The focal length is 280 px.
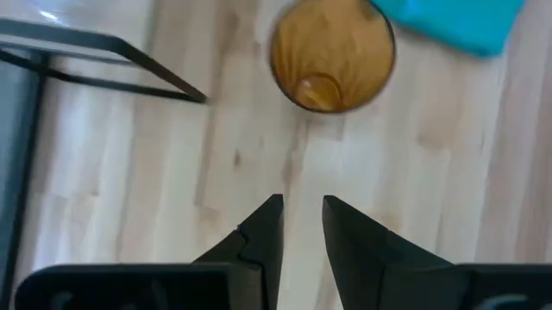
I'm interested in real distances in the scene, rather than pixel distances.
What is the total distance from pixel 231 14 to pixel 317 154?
214mm

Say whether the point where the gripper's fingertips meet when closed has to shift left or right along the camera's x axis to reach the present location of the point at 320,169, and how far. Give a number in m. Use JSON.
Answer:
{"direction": "right", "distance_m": 0.043}

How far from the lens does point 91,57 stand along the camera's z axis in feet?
0.703

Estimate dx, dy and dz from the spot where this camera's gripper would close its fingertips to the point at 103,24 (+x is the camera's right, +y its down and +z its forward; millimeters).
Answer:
(-148, -125, 109)

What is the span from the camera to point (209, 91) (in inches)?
14.27

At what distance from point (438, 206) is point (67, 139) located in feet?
1.612

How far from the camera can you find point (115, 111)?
372 millimetres

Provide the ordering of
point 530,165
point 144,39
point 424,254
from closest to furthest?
1. point 424,254
2. point 144,39
3. point 530,165

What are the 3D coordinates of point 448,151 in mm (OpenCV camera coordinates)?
(208, -8, 338)

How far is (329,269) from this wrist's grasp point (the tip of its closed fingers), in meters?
0.273

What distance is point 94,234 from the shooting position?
0.372 m

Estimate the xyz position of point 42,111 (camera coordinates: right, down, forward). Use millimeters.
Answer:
(-324, -64, 379)

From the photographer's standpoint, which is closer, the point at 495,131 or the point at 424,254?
the point at 424,254

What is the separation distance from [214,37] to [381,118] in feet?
0.781

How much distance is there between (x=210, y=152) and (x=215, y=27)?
0.164 metres

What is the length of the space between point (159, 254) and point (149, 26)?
0.917ft

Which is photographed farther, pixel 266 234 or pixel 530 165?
pixel 530 165

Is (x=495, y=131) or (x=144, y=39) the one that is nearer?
(x=144, y=39)

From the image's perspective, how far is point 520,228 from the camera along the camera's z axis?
331mm

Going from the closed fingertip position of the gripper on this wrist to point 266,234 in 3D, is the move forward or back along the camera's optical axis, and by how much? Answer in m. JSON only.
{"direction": "back", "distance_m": 0.038}

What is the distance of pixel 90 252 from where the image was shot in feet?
1.222

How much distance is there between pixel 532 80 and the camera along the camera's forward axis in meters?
0.332

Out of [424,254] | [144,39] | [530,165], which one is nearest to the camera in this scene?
[424,254]

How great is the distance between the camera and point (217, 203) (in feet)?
1.182

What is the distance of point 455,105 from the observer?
1.110 feet

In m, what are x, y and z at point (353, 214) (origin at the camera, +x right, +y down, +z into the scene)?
(0.023, 0.018, 0.086)

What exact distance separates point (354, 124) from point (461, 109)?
5.12 inches
